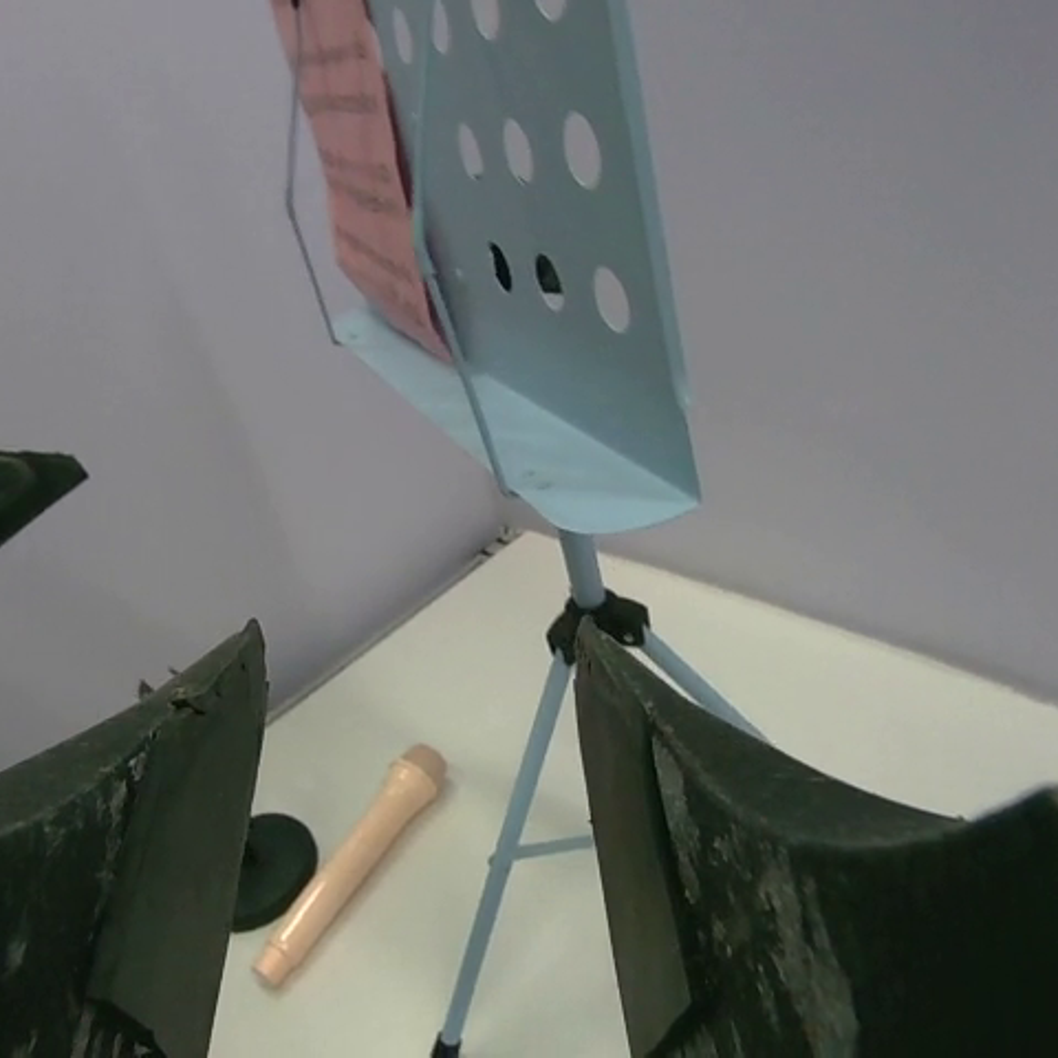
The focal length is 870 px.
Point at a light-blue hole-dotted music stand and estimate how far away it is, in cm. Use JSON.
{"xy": [516, 93], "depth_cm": 26.1}
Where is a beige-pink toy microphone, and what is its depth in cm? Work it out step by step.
Pixel: (413, 783)
Endpoints: (270, 984), (435, 750)
Size in the image = √((435 - 270)² + (984 - 750)²) = 286 px
Actual size ≈ 22.8 cm
Distance = focal length · actual size / size in the image = 870 · 22.8 / 286 = 69.4 cm
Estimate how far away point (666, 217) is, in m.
0.727
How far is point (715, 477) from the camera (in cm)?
85.1
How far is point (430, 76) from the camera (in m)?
0.316
